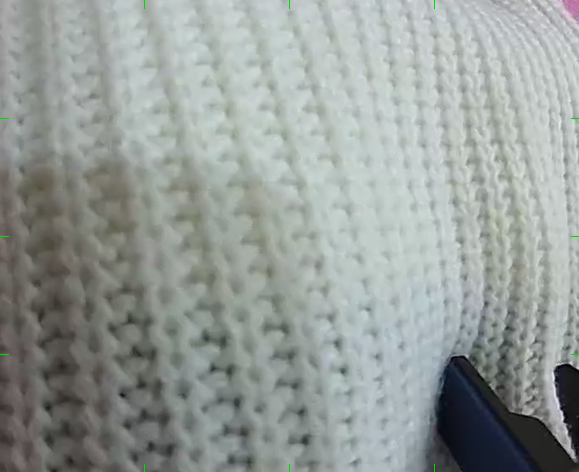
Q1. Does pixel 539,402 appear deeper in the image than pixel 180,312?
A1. Yes

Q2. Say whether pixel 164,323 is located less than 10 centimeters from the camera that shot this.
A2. Yes

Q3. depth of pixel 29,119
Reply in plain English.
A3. The distance from the camera to pixel 29,119 is 7.3 centimeters.

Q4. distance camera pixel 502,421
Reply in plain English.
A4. In this image, the depth of pixel 502,421 is roughly 8.6 centimeters.

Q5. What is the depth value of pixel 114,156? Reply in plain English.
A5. From the look of it, pixel 114,156 is 7.4 centimeters from the camera.

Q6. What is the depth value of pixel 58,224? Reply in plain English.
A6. Seen from the camera, pixel 58,224 lies at a depth of 7.0 centimeters.

